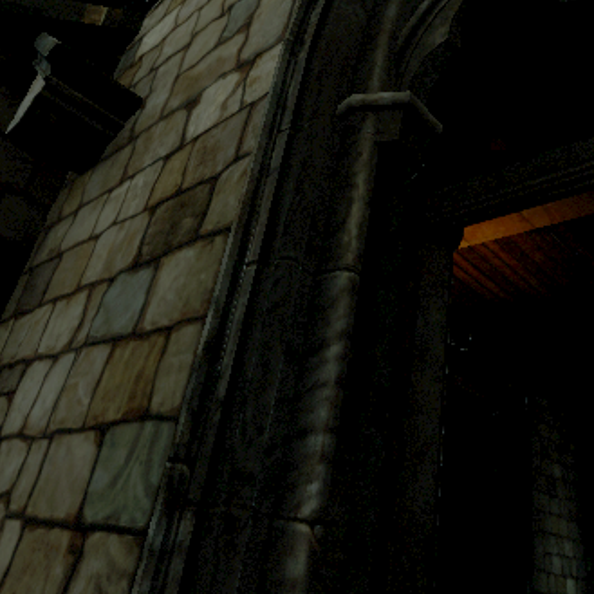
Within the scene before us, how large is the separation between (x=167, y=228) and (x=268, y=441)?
1.28 meters

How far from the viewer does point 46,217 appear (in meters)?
4.31

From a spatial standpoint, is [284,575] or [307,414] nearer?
[284,575]

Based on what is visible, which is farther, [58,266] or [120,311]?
[58,266]

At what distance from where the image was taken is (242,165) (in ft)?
7.80

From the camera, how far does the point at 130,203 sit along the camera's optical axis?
3.16m

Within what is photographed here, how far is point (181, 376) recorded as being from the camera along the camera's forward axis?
6.70ft

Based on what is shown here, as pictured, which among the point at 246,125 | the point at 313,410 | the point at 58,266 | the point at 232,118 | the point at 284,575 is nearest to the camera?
the point at 284,575

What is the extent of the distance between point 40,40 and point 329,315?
3578 mm

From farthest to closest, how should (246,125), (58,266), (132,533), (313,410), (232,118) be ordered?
1. (58,266)
2. (232,118)
3. (246,125)
4. (132,533)
5. (313,410)

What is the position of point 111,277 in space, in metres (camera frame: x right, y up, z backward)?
(-0.92, 0.11, -2.95)

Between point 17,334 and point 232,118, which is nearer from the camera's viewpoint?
point 232,118

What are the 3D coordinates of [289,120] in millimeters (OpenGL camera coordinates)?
(-26, 704, -2233)

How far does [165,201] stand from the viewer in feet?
9.27

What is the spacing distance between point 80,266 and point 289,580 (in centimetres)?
230

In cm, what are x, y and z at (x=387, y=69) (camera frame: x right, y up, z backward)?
(37, 94, -229)

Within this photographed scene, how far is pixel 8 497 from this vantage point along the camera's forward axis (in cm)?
266

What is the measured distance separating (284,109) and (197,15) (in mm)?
1999

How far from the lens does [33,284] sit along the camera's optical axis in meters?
3.81

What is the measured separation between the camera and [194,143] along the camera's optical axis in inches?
113

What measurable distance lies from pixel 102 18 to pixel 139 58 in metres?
0.60

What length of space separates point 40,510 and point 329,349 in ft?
4.55

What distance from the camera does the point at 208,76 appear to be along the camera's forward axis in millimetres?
3145
